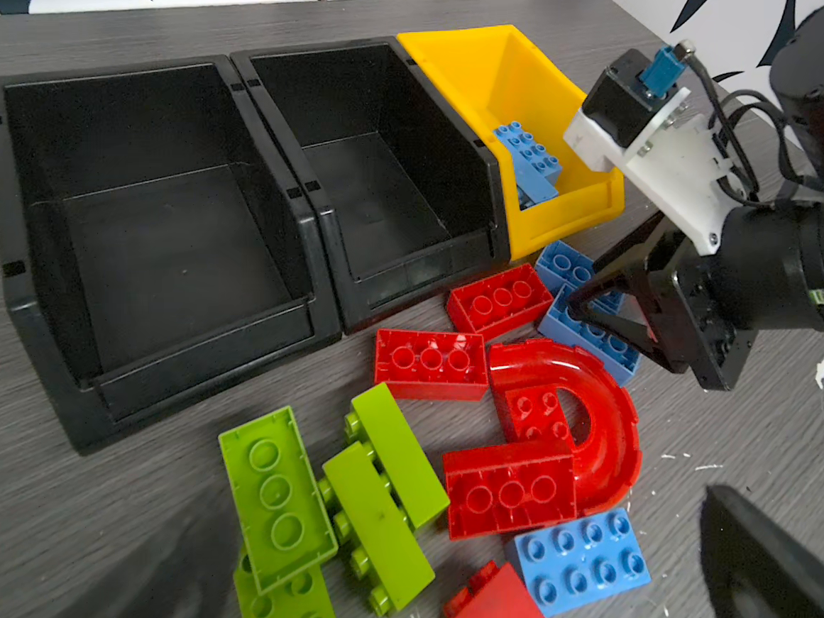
[request] What is the depth gap between the gripper fingertips and the red arch, along the approach direction only?
[reply] 151 mm
[request] What is the depth gap between the gripper fingertips and the red brick at [508, 495], along the approach direction only?
[reply] 98 mm
[request] What is the depth gap between the gripper fingertips and the blue brick at [583, 557], along the approach direction only?
[reply] 83 mm
[request] What is the depth gap between the gripper fingertips and the green bricks, along the approach direction only?
[reply] 80 mm
[request] distance left right from fingers to the red arch?
[reply] right 84 mm
[request] Which way should you move, and how far in each direction, so you point directly at the blue brick at [583, 557]?
[reply] right 61 mm and down 145 mm
